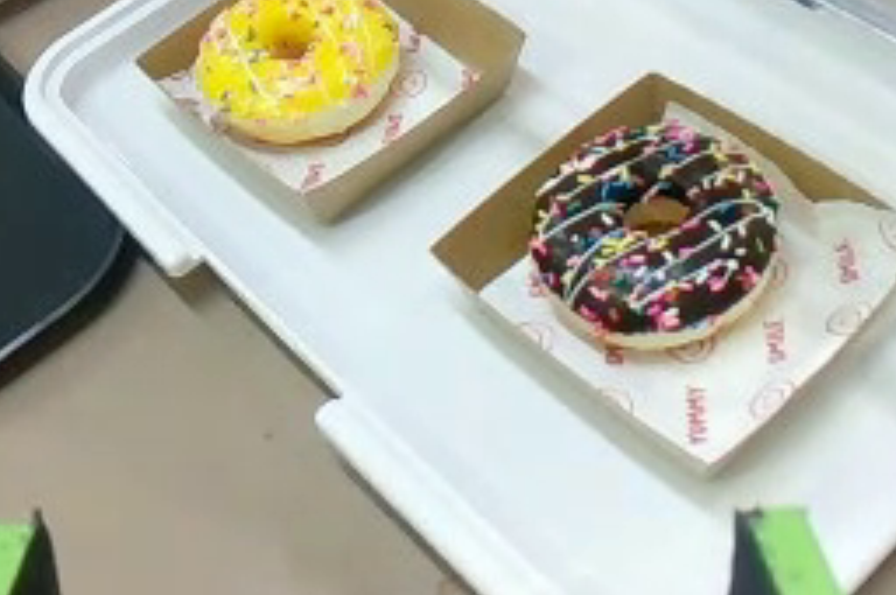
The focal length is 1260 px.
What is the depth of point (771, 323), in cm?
44.4
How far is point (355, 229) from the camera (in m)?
0.52
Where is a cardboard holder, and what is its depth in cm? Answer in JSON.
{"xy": [449, 19], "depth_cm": 57.8}
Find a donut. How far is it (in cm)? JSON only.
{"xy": [659, 222], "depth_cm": 44.7}
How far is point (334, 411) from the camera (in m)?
0.44
